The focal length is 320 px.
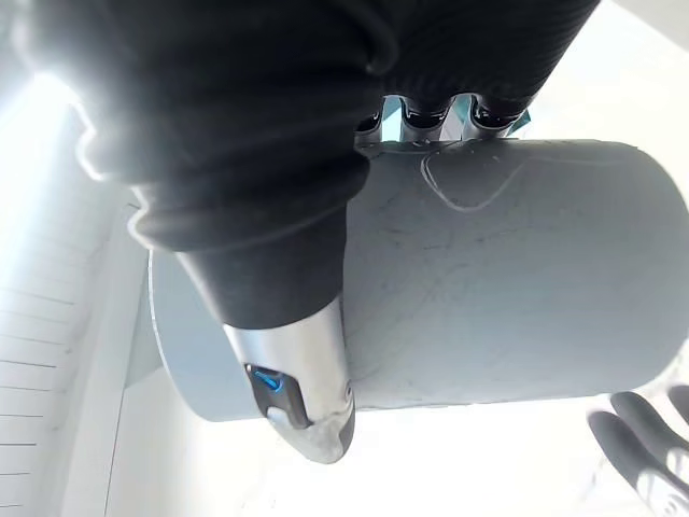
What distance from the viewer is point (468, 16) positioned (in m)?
0.056

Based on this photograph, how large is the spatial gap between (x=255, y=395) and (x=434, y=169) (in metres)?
0.076

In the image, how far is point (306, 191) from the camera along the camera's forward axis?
0.054 m

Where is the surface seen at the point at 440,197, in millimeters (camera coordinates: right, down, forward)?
(28, -20, 88)

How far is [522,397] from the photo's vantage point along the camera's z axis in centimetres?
9.3

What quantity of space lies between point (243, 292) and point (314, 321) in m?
0.016

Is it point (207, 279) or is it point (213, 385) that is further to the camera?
point (213, 385)

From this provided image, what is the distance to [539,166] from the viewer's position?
0.304ft

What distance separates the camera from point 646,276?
0.089 meters

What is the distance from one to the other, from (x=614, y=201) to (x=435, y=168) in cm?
5.1

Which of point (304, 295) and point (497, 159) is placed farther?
point (497, 159)

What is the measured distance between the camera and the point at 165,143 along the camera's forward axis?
46 mm

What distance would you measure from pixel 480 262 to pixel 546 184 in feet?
0.101

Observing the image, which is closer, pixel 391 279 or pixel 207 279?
pixel 207 279

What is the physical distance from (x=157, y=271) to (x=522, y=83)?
0.103 m

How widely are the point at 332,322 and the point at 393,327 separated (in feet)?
0.072

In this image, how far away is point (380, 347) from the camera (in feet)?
0.283

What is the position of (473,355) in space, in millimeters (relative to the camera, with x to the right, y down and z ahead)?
(36, 22, 86)

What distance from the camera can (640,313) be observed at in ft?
0.296

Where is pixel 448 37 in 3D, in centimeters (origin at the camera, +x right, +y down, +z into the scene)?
(2.1, -4.4, 6.1)

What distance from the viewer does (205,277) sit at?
61 mm
